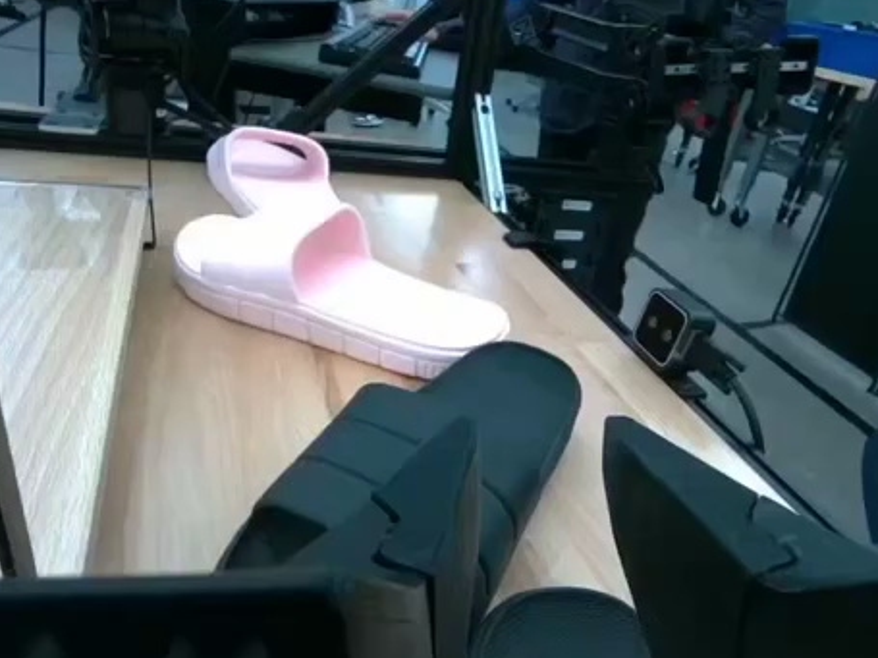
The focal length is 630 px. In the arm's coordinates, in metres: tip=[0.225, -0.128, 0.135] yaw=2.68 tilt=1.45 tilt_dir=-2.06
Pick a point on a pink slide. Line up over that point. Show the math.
Pink slide: at (278, 271)
Going straight down, the gripper lands: below the picture
Gap right in the picture ≈ -0.118 m
Gap up in the picture ≈ 0.271 m
Picture right, in the arm's axes = (cos(yaw), sin(yaw)) = (cos(2.68), sin(2.68)) = (-0.895, 0.445)
Picture up, in the arm's axes = (-sin(yaw), cos(yaw)) = (-0.445, -0.895)
Move = gap right × picture right + gap up × picture up = -0.118 × (-0.895, 0.445) + 0.271 × (-0.445, -0.895) = (-0.015, -0.295) m
Goal = tip + move = (0.225, -0.128) + (-0.015, -0.295) = (0.210, -0.423) m
Distance to move = √((-0.015)² + (-0.295)²) = 0.295 m
Lined up to begin with (within 0.02 m)? 0.295 ≥ 0.02, so no
